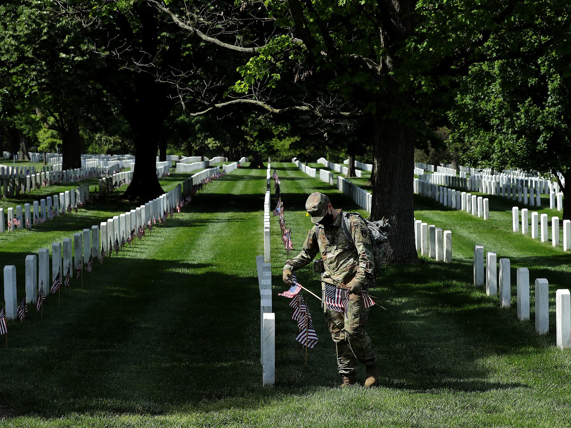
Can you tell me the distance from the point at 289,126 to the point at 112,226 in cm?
1627

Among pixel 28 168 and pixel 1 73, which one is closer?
pixel 1 73

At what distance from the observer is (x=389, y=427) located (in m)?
5.75

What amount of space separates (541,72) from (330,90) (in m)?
9.41

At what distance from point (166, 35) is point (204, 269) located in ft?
39.6

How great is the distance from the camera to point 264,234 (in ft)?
49.5

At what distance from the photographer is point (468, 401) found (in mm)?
6494

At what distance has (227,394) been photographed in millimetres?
6854

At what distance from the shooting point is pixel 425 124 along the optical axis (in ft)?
121

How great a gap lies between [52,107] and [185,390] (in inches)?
1189

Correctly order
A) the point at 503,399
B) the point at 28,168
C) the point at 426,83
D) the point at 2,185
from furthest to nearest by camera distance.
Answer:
the point at 28,168 > the point at 2,185 > the point at 426,83 > the point at 503,399

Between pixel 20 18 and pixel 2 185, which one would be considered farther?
pixel 2 185

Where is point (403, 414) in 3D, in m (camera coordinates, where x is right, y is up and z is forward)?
(1.03, -1.75, 6.07)

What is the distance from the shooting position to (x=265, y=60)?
15692 mm

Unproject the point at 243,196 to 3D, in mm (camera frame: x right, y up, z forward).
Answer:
(-2033, 816, 33294)

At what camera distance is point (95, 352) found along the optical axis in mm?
8314

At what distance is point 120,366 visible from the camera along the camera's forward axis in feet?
25.5

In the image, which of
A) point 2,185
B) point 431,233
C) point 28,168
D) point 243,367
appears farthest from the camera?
point 28,168

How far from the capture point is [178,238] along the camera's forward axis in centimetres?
1914

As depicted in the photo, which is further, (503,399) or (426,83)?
(426,83)

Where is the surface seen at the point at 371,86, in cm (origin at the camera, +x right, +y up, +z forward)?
(168, 251, 1364)

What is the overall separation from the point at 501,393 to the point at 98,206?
863 inches

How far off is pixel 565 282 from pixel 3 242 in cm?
1329
